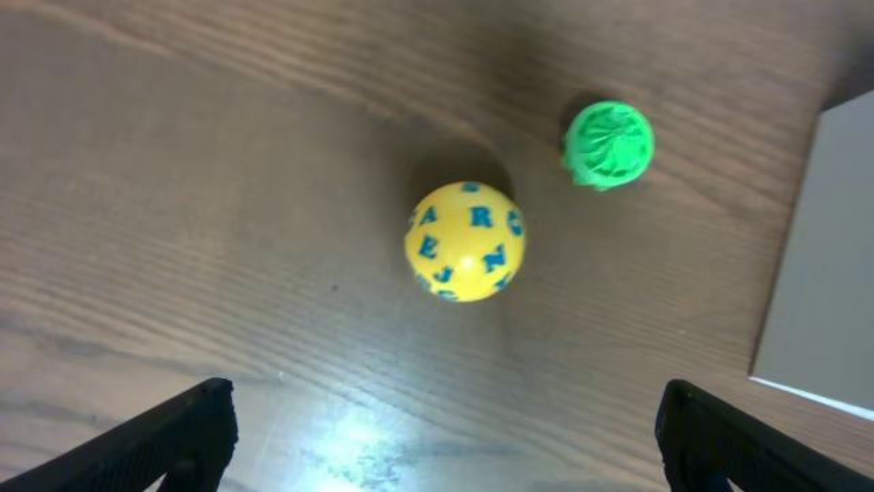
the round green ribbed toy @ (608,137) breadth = 0.053 m.
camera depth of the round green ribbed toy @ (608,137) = 0.266 m.
